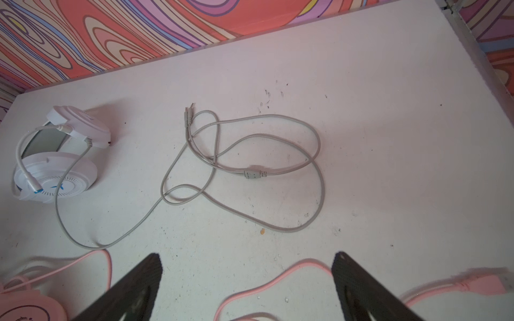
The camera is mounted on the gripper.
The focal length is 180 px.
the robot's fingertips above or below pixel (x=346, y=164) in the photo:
below
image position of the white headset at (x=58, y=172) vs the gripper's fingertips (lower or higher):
higher
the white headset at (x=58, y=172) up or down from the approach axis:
down
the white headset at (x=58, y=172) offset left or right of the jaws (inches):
11.8 to the left
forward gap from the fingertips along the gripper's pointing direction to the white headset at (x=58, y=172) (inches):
7.5
